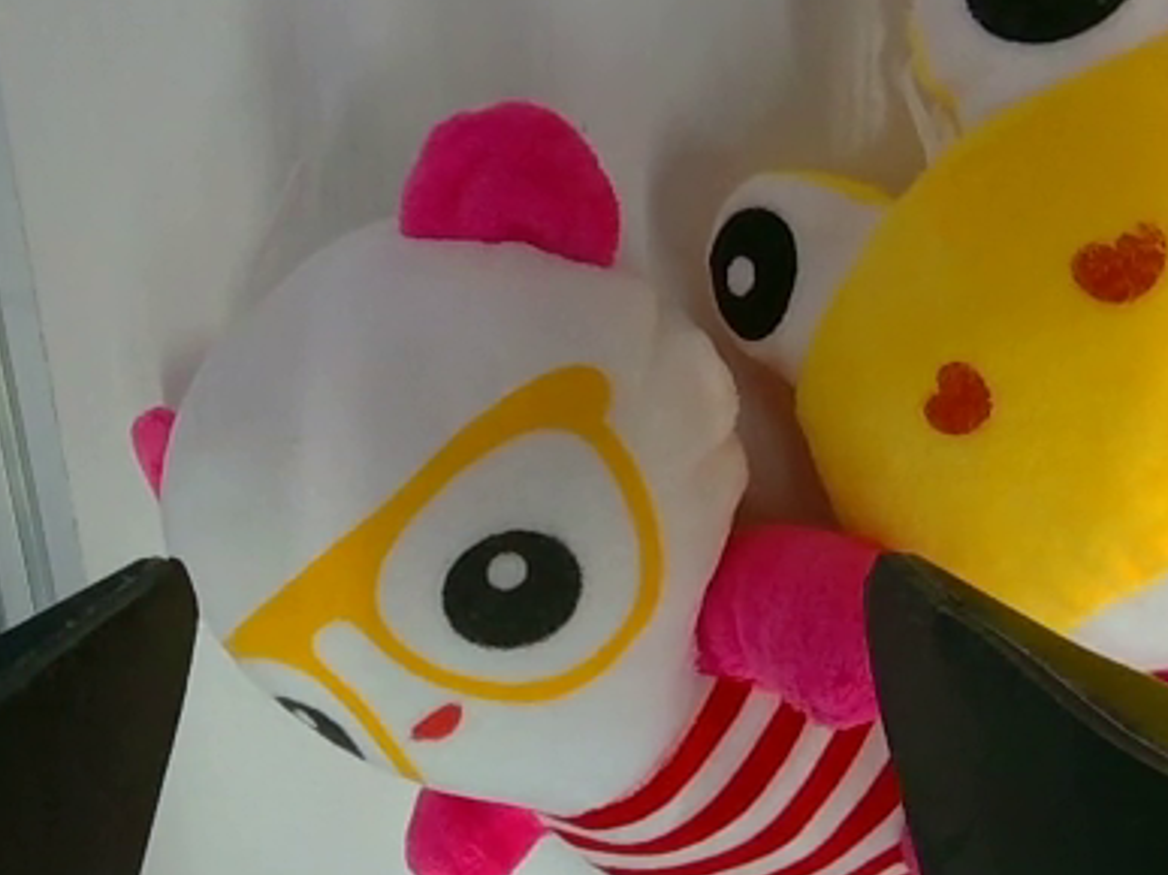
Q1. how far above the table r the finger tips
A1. 4.6 in

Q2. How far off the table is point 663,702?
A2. 2.9 in

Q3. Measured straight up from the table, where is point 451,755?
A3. 3.2 in

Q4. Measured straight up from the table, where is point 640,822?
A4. 2.8 in

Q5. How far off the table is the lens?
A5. 9.7 in

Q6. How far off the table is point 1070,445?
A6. 3.2 in

